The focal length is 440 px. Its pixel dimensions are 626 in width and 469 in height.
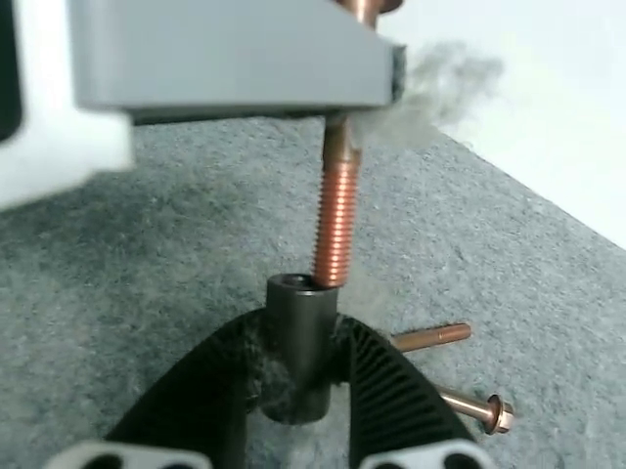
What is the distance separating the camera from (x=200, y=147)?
1.117 ft

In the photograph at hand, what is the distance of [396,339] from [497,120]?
30.6 centimetres

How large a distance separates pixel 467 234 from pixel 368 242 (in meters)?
0.098

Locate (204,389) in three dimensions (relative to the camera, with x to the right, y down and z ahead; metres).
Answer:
(-0.025, 0.032, 0.092)

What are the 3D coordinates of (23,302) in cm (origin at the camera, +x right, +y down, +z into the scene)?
(-13.9, 3.1, 20.5)

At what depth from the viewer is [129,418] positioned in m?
0.079

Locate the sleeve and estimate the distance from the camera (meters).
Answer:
[301,327], 0.110 meters

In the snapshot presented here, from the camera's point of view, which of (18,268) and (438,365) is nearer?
(18,268)

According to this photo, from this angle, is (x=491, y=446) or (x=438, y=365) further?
(x=438, y=365)

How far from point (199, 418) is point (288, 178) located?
27.2cm

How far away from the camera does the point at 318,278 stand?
114 mm

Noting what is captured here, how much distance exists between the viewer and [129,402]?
0.188m

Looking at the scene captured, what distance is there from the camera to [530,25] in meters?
0.410

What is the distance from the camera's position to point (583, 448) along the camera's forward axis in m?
0.240

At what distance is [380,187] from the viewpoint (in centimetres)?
37.7

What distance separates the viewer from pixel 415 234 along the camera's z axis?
0.340m

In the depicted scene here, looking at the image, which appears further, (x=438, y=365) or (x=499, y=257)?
(x=499, y=257)

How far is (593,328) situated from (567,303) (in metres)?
0.024
